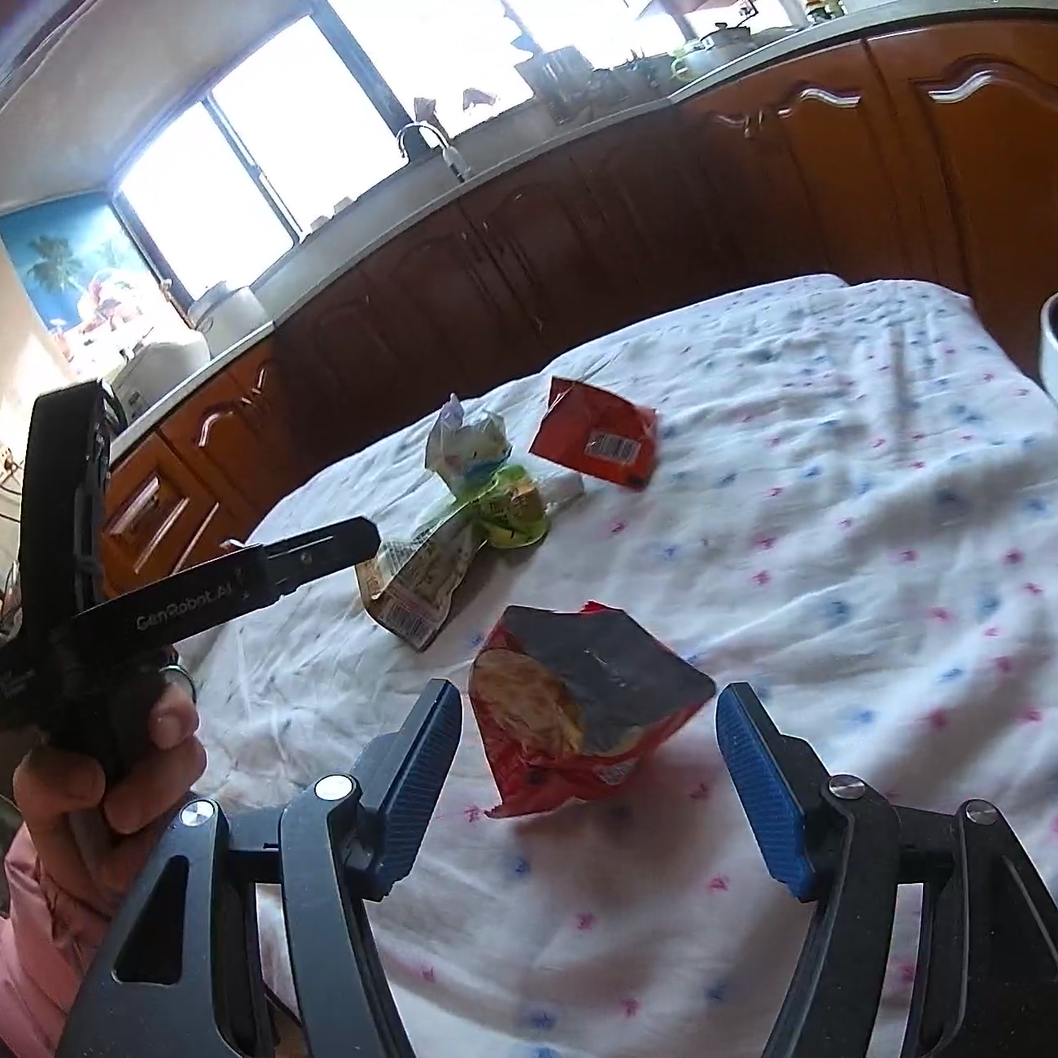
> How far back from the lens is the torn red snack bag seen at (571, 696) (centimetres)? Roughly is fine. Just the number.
13
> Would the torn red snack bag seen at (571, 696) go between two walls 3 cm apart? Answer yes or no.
no
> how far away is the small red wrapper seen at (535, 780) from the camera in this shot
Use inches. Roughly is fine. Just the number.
6
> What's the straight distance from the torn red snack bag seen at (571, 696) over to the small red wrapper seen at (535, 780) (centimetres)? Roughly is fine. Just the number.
4
